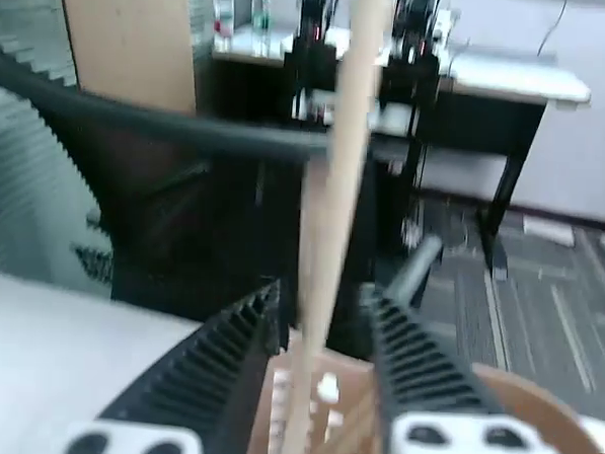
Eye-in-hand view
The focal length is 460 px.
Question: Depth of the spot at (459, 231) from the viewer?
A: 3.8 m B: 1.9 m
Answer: B

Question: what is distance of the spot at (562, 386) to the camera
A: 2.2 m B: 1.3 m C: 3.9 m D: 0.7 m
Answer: B

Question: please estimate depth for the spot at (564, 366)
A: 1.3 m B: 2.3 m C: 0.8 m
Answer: A

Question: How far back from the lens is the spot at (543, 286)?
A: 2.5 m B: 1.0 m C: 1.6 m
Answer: C

